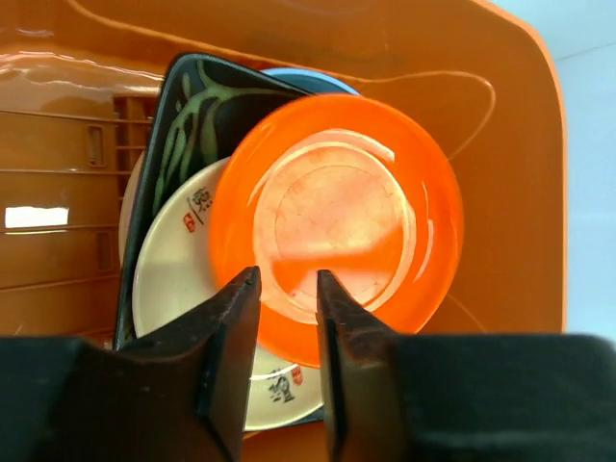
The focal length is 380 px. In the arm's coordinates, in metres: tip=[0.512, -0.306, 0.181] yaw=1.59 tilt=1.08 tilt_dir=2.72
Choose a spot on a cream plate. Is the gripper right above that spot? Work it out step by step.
Cream plate: pixel (172, 274)
Spot straight below the gripper: (287, 277)
Offset right in the image ~ -0.024 m
Offset up in the image ~ -0.002 m
Image right, in the arm's axes = (cos(yaw), sin(yaw)) = (cos(1.59), sin(1.59)) = (-0.019, 1.000)
Image up, in the arm's axes = (-sin(yaw), cos(yaw)) = (-1.000, -0.019)
Move = offset right * image right + offset up * image up = -0.024 * (-0.019, 1.000) + (-0.002) * (-1.000, -0.019) = (0.002, -0.024) m
Target = tip + move = (0.512, -0.306) + (0.002, -0.024) = (0.514, -0.330) m
Distance to move = sqrt(0.002**2 + (-0.024)**2) = 0.024 m
Lined up (within 0.02 m)? 0.024 >= 0.02, so no
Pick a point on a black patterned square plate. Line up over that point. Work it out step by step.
Black patterned square plate: pixel (192, 106)
Spot straight below the gripper: (287, 277)
Offset right in the image ~ -0.021 m
Offset up in the image ~ 0.077 m
Image right, in the arm's axes = (cos(yaw), sin(yaw)) = (cos(1.59), sin(1.59)) = (-0.019, 1.000)
Image up, in the arm's axes = (-sin(yaw), cos(yaw)) = (-1.000, -0.019)
Move = offset right * image right + offset up * image up = -0.021 * (-0.019, 1.000) + 0.077 * (-1.000, -0.019) = (-0.077, -0.022) m
Target = tip + move = (0.512, -0.306) + (-0.077, -0.022) = (0.435, -0.328) m
Distance to move = sqrt((-0.077)**2 + (-0.022)**2) = 0.080 m
Lined up to begin with (within 0.02 m)? 0.080 >= 0.02, so no
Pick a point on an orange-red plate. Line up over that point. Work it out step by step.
Orange-red plate: pixel (337, 217)
Spot straight below the gripper: (287, 277)
Offset right in the image ~ 0.046 m
Offset up in the image ~ 0.027 m
Image right, in the arm's axes = (cos(yaw), sin(yaw)) = (cos(1.59), sin(1.59)) = (-0.019, 1.000)
Image up, in the arm's axes = (-sin(yaw), cos(yaw)) = (-1.000, -0.019)
Move = offset right * image right + offset up * image up = 0.046 * (-0.019, 1.000) + 0.027 * (-1.000, -0.019) = (-0.028, 0.045) m
Target = tip + move = (0.512, -0.306) + (-0.028, 0.045) = (0.484, -0.261) m
Distance to move = sqrt((-0.028)**2 + 0.045**2) = 0.053 m
Lined up to begin with (within 0.02 m)? 0.053 >= 0.02, so no
